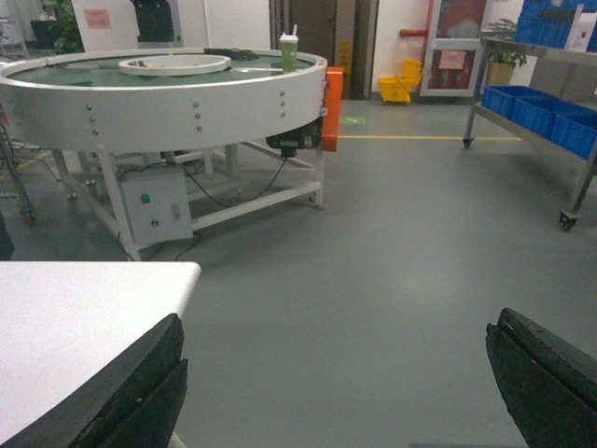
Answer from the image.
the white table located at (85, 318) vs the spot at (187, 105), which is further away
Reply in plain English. Between the white table located at (85, 318) and the spot at (187, 105), the greater distance from the camera belongs to the spot at (187, 105).
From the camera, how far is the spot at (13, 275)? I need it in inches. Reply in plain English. The camera is separated from the spot at (13, 275) by 21.3 inches.
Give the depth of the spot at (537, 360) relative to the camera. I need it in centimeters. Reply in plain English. The spot at (537, 360) sits 8.3 centimeters from the camera.
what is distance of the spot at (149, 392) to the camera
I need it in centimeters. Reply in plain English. The distance from the camera to the spot at (149, 392) is 8.1 centimeters.
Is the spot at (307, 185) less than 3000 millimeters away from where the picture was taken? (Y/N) Y.
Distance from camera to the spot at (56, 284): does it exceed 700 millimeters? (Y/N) N.
